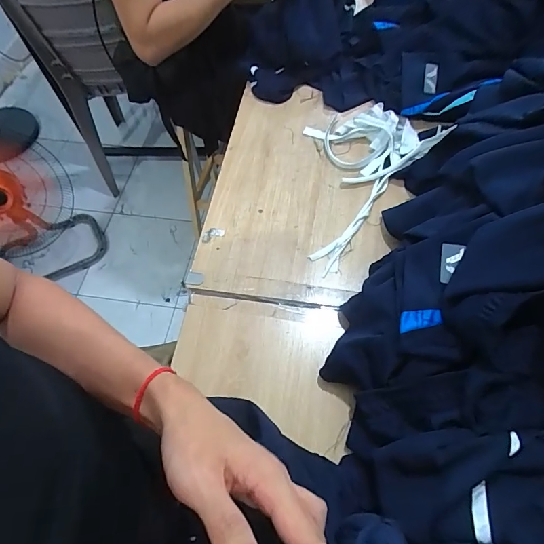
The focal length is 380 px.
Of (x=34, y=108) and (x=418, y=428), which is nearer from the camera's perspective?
(x=418, y=428)

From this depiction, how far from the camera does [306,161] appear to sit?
0.718 metres

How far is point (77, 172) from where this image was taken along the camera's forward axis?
1917mm

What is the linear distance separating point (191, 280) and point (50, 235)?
1359 millimetres

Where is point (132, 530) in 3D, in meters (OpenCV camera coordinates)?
(-0.127, 0.234, 0.342)

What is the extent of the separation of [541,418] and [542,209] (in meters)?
0.217

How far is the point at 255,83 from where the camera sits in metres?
0.840

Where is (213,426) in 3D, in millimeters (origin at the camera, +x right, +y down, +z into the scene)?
(-43, 113, 274)

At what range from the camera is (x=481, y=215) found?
478 mm

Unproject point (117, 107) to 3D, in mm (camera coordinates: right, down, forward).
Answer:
(-838, -889, 2051)

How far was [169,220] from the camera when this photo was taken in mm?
1718

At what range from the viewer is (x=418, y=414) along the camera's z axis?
0.426m

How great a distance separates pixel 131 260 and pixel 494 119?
145.8 cm

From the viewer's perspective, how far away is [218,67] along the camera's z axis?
0.820 meters

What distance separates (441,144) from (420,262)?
22.5cm

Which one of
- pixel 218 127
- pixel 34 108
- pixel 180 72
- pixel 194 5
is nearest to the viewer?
pixel 194 5

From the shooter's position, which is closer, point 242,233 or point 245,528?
point 245,528

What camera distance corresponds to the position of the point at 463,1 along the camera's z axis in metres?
0.751

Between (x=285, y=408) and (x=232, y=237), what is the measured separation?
28.8cm

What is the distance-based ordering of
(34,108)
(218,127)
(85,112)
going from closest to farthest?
(218,127) < (85,112) < (34,108)

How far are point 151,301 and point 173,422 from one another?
1.303 m

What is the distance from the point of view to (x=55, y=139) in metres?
2.130

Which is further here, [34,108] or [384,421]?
[34,108]
